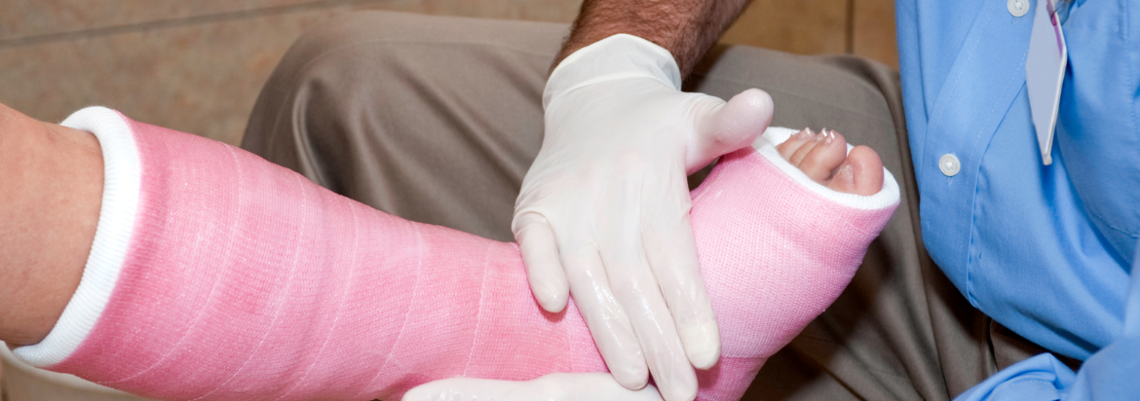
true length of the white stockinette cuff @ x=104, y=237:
13 cm.
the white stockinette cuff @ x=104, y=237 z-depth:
48 cm.
